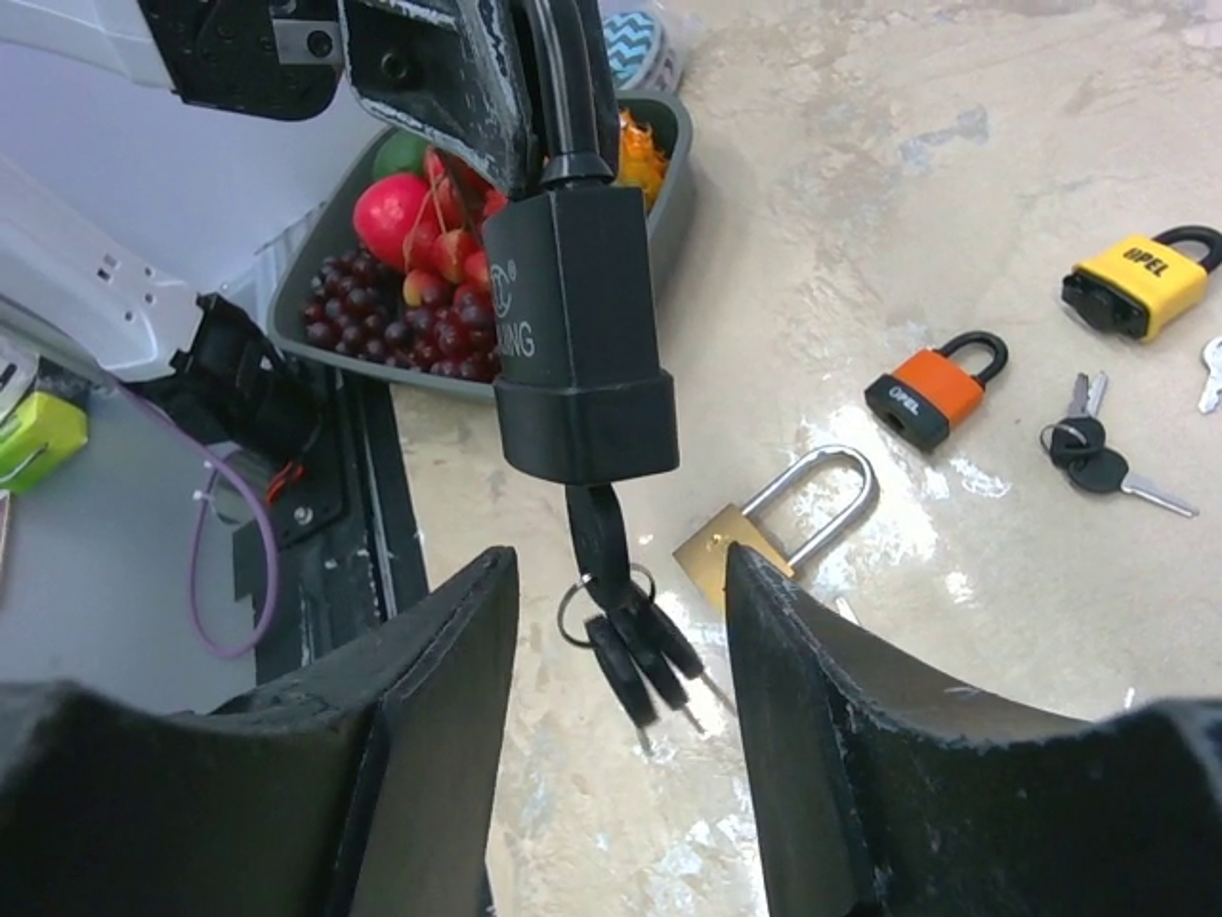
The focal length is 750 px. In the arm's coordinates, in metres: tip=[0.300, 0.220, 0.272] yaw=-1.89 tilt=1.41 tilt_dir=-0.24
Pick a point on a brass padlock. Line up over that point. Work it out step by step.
Brass padlock: pixel (701, 554)
Going straight down, the gripper lands at: (619, 560)
Error right in the image ≈ -0.064 m (measured in the arm's xy plane; from this camera angle, the point appears right of the landing spot)
Error up in the image ≈ 0.105 m
Image right, in the arm's axes = (cos(yaw), sin(yaw)) = (cos(-1.89), sin(-1.89)) = (-0.314, -0.949)
Image up, in the arm's axes = (-sin(yaw), cos(yaw)) = (0.949, -0.314)
Move = error right × image right + error up × image up = -0.064 × (-0.314, -0.949) + 0.105 × (0.949, -0.314) = (0.120, 0.028) m
Target = tip + move = (0.300, 0.220) + (0.120, 0.028) = (0.420, 0.248) m
Distance to move = √(0.120² + 0.028²) = 0.123 m
Lined up before the move (within 0.02 m)? 0.123 ≥ 0.02, so no
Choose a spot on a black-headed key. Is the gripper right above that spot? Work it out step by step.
Black-headed key: pixel (1104, 472)
Going straight down, the gripper lands at: (619, 560)
Error right in the image ≈ 0.134 m
Error up in the image ≈ 0.113 m
Image right, in the arm's axes = (cos(yaw), sin(yaw)) = (cos(-1.89), sin(-1.89)) = (-0.314, -0.949)
Image up, in the arm's axes = (-sin(yaw), cos(yaw)) = (0.949, -0.314)
Move = error right × image right + error up × image up = 0.134 × (-0.314, -0.949) + 0.113 × (0.949, -0.314) = (0.065, -0.163) m
Target = tip + move = (0.300, 0.220) + (0.065, -0.163) = (0.365, 0.057) m
Distance to move = √(0.065² + (-0.163)²) = 0.175 m
Lined up (within 0.02 m)? 0.175 ≥ 0.02, so no
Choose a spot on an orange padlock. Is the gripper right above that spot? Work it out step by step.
Orange padlock: pixel (923, 400)
Going straight down, the gripper lands at: (619, 560)
Error right in the image ≈ 0.064 m
Error up in the image ≈ 0.163 m
Image right, in the arm's axes = (cos(yaw), sin(yaw)) = (cos(-1.89), sin(-1.89)) = (-0.314, -0.949)
Image up, in the arm's axes = (-sin(yaw), cos(yaw)) = (0.949, -0.314)
Move = error right × image right + error up × image up = 0.064 × (-0.314, -0.949) + 0.163 × (0.949, -0.314) = (0.135, -0.112) m
Target = tip + move = (0.300, 0.220) + (0.135, -0.112) = (0.435, 0.108) m
Distance to move = √(0.135² + (-0.112)²) = 0.175 m
Lined up (within 0.02 m)? 0.175 ≥ 0.02, so no
